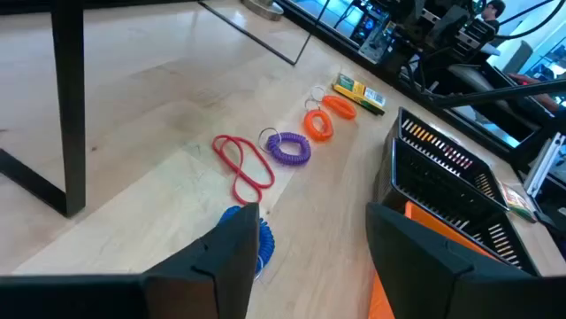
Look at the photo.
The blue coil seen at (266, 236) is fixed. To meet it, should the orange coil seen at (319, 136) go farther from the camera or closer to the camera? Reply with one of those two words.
closer
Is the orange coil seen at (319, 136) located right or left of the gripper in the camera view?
right
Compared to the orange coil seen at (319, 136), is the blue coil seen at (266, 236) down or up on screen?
down
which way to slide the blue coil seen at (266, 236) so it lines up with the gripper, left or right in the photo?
right
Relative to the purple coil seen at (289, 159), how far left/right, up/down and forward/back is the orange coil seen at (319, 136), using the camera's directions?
3.7 cm to the right; 2.9 cm up; 5.5 cm forward
